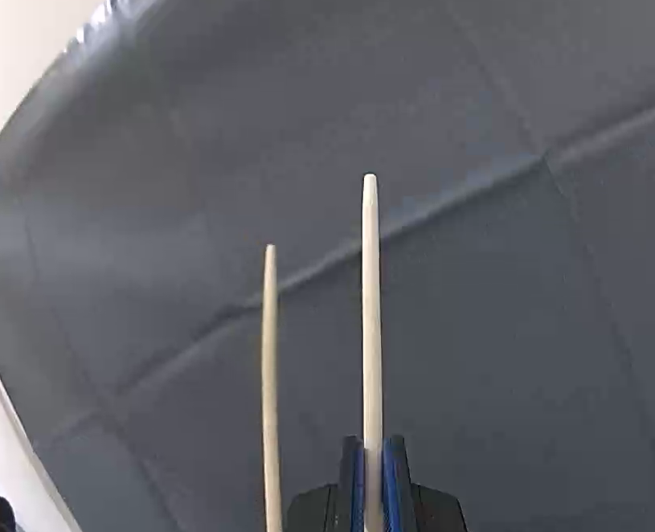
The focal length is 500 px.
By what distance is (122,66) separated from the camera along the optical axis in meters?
0.351

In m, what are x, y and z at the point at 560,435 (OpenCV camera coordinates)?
(0.138, 0.098, 0.257)

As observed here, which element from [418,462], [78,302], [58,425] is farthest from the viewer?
[58,425]

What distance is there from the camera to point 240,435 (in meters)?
0.343

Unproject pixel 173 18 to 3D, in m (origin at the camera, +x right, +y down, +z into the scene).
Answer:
(-0.116, -0.188, 0.327)

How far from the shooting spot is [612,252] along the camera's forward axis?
0.775 feet

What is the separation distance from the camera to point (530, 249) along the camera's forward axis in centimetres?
25.4

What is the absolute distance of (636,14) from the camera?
0.700ft

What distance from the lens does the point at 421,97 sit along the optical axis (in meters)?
0.268

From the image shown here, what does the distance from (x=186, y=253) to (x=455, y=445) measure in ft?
0.728

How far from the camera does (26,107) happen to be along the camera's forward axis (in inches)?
16.14

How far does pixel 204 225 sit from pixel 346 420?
0.162 metres

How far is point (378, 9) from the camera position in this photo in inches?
10.64

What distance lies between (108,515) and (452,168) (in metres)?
0.466

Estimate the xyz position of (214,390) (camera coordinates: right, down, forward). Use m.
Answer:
(-0.083, 0.088, 0.346)

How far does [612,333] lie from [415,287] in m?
0.116

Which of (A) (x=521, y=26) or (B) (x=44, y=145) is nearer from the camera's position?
(A) (x=521, y=26)

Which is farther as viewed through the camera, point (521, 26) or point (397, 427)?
point (397, 427)

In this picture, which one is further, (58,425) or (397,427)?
(58,425)

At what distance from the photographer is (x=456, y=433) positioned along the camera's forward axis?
0.281m

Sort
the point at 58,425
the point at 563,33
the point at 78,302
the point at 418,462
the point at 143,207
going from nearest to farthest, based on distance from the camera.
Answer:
the point at 563,33 → the point at 418,462 → the point at 143,207 → the point at 78,302 → the point at 58,425

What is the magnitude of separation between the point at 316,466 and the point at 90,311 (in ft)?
0.766

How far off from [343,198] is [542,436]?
0.610 feet
